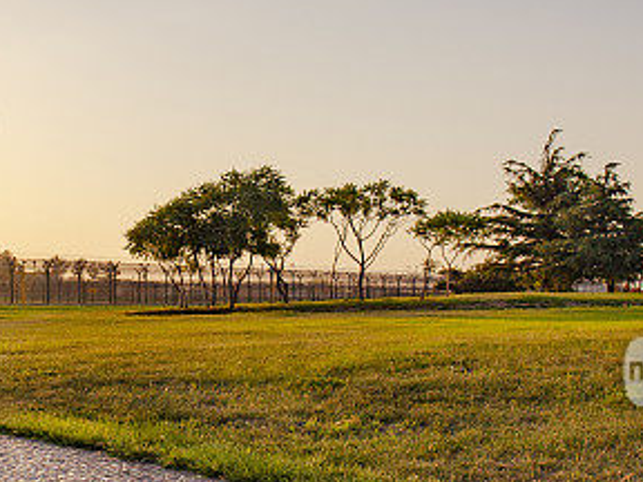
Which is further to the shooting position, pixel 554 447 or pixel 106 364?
pixel 106 364

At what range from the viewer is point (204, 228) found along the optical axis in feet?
194

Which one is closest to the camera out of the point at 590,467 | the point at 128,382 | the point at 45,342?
the point at 590,467

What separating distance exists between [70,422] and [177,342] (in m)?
12.5

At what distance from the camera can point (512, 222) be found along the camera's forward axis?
67095 mm

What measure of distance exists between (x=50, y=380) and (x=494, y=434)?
8.18 meters

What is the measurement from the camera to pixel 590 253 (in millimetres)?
58101

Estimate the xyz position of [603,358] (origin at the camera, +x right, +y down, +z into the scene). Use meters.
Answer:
(4.25, 1.83, 14.93)

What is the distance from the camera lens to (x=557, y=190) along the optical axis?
66.9 meters

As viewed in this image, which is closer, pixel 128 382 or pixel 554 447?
pixel 554 447

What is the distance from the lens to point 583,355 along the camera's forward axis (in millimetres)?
15239

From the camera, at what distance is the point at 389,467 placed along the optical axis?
8615mm

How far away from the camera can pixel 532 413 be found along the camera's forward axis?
11.1m

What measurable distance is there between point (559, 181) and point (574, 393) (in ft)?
186

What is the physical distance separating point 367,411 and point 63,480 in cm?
452

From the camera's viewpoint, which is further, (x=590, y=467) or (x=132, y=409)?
(x=132, y=409)

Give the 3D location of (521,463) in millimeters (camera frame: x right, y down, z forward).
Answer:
(1801, 2034, 8710)

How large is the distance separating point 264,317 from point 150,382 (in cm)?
2683

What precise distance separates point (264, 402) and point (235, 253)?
48207 millimetres

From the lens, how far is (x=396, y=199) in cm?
6888

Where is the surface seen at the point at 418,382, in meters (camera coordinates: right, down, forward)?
(1.31, 1.96, 13.12)

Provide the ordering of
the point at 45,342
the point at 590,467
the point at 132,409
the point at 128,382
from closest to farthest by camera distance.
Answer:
1. the point at 590,467
2. the point at 132,409
3. the point at 128,382
4. the point at 45,342

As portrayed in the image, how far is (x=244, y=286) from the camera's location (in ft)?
258
